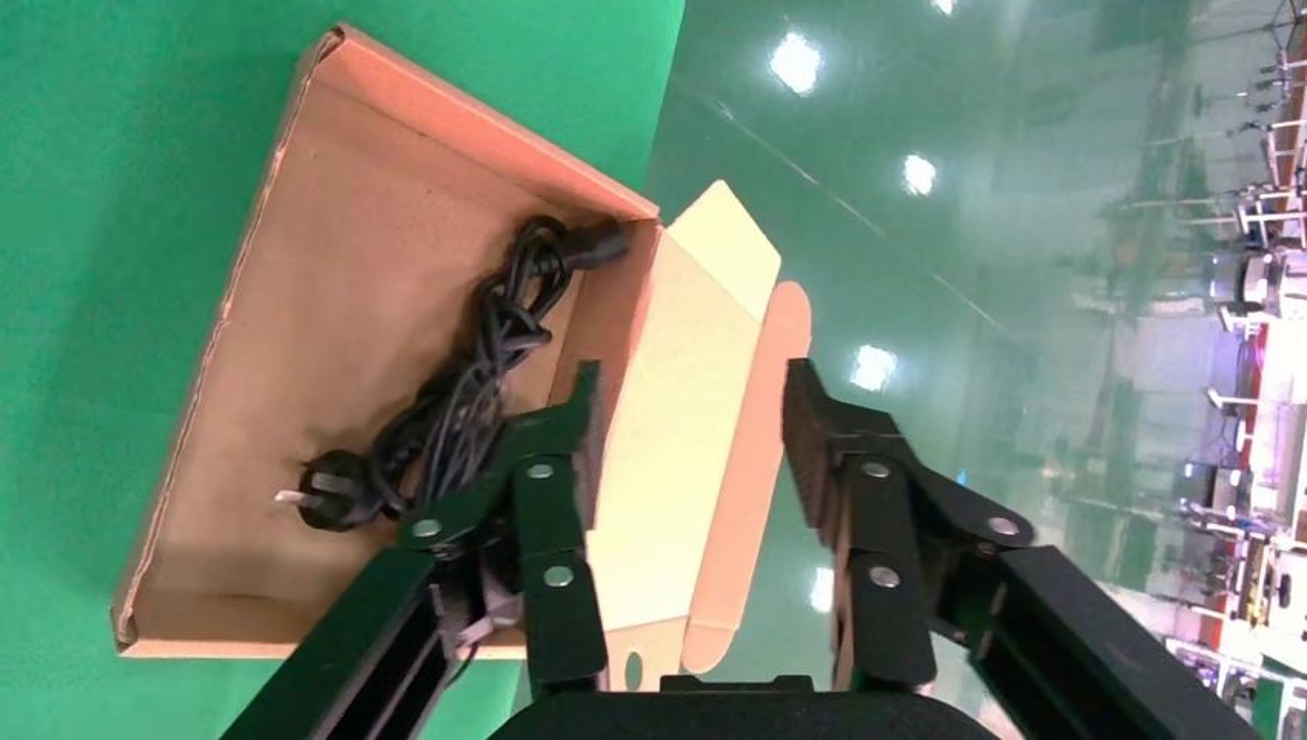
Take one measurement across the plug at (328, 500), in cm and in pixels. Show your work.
True size ≈ 3.6 cm
Edge pixels: (312, 459), (340, 531)
Size in the image = √((340 − 312)² + (531 − 459)²) = 77 px
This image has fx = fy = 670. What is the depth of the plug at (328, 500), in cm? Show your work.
Depth = focal length × true size / size in the image = 670 × 3.6 / 77 = 31.3 cm
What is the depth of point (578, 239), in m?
0.39
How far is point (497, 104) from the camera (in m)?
0.36
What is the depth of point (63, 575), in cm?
25.0
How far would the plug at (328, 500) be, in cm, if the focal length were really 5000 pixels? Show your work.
Depth = focal length × true size / size in the image = 5000 × 3.6 / 77 = 233.8 cm
